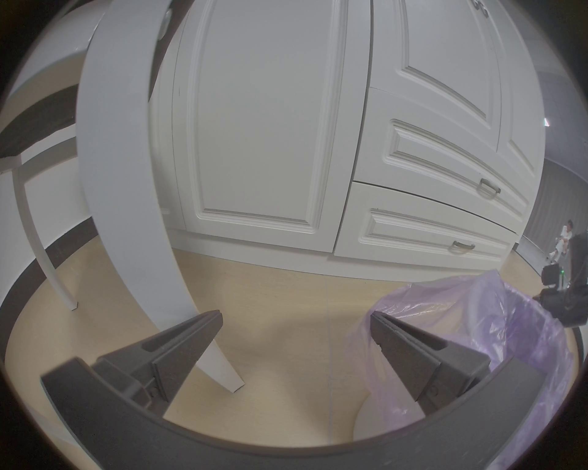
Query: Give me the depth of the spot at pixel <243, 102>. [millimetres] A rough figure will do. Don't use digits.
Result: Two hundred thirty-seven millimetres.
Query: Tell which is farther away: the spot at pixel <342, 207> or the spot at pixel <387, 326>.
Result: The spot at pixel <342, 207>.
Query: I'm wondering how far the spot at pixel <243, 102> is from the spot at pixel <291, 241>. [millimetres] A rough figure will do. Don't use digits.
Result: Three hundred eleven millimetres.
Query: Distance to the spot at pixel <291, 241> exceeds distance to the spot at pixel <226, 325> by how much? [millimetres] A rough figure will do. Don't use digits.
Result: One hundred millimetres.
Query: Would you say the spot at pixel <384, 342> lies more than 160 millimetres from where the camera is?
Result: No.
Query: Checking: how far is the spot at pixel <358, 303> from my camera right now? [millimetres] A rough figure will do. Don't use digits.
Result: Three hundred fifty-eight millimetres.
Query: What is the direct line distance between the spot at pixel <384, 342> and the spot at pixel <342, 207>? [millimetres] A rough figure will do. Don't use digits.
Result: Two hundred eighty-six millimetres.
